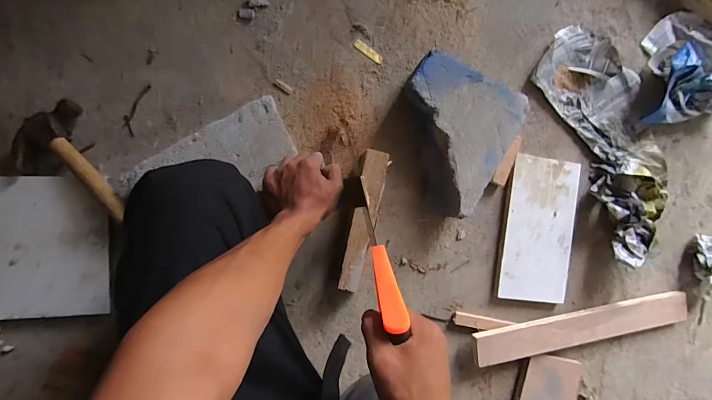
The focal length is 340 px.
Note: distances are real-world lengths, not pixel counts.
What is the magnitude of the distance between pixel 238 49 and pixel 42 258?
459mm

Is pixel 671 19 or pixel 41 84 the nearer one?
pixel 41 84

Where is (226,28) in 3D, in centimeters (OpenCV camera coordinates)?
(-22.2, -29.2, 58.1)

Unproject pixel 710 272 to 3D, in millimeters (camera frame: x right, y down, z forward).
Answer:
(701, 142, 673)

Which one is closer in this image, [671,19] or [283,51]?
[283,51]

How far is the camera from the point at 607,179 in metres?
0.66

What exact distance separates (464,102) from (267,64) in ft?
1.12

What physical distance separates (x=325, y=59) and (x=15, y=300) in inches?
24.35

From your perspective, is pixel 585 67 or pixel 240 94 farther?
pixel 585 67

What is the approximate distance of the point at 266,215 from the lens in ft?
1.50

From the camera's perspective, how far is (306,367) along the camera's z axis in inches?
15.62

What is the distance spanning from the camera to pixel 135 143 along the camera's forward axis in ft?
1.83

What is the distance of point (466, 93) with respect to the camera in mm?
565

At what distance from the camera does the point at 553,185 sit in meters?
0.65

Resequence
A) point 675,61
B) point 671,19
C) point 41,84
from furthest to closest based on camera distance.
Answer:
point 671,19 → point 675,61 → point 41,84

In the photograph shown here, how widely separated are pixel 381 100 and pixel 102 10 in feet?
1.57

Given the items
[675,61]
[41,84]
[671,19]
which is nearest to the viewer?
[41,84]

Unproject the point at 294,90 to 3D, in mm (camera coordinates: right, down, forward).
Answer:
(-108, -192, 597)

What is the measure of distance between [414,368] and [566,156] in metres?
0.58

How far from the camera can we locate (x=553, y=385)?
2.174ft

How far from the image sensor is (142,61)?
557 mm

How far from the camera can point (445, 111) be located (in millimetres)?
558

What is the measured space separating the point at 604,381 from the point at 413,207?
1.763 ft
